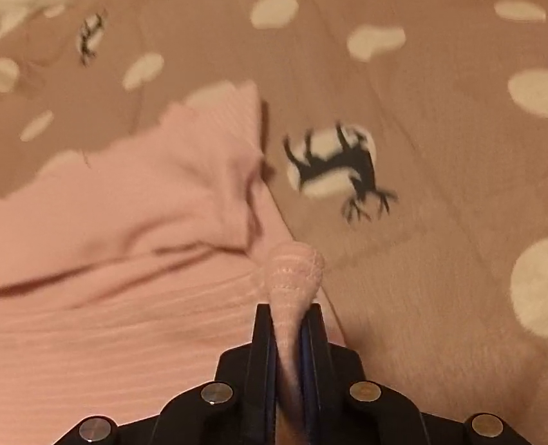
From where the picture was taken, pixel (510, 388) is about 15 cm away.
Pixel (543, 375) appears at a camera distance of 15 cm.
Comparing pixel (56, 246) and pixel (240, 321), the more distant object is pixel (56, 246).
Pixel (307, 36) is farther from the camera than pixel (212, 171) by 16 cm.
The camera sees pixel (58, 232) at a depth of 33 cm.
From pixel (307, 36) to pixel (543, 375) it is 42 cm.
